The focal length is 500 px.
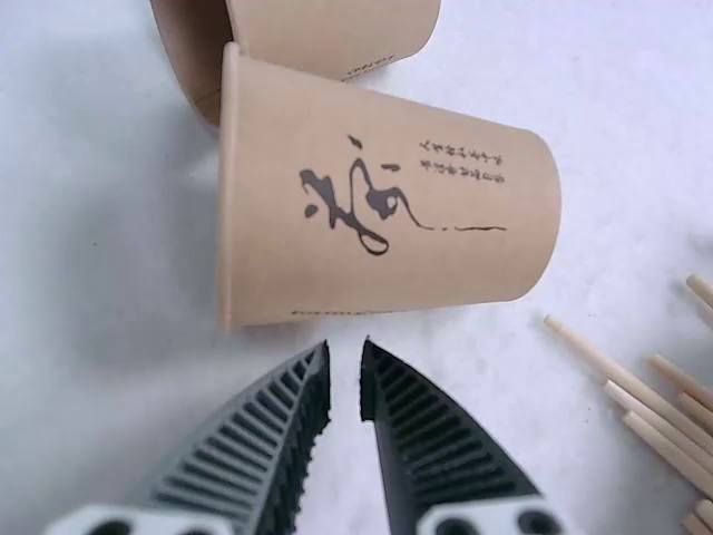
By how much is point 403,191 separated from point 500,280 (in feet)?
0.146

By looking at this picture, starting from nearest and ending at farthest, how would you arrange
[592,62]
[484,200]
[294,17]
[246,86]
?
[246,86]
[484,200]
[294,17]
[592,62]

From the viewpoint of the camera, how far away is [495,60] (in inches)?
9.42

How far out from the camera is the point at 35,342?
0.550 feet

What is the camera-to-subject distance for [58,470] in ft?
0.497

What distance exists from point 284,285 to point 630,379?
126 mm

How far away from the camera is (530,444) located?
165 millimetres

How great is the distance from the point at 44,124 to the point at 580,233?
0.726 ft

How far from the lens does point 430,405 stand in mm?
109

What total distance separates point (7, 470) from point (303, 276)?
0.114m

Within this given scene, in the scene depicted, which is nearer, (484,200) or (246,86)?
(246,86)

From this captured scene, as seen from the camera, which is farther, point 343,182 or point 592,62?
point 592,62

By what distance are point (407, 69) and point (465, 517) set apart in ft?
0.666

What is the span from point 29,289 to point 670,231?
243 millimetres

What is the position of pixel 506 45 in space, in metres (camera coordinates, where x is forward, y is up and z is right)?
(0.244, 0.109, 0.072)

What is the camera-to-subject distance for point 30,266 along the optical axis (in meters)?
0.178

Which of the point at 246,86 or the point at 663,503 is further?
the point at 663,503

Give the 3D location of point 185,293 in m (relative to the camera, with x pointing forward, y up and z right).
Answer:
(0.178, -0.008, -0.060)

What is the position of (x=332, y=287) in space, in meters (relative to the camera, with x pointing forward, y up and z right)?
(0.124, -0.004, -0.006)

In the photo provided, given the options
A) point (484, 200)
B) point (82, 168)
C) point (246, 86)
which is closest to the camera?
point (246, 86)

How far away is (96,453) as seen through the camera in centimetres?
15.4

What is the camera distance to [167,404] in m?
0.162

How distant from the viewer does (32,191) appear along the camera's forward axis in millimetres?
192
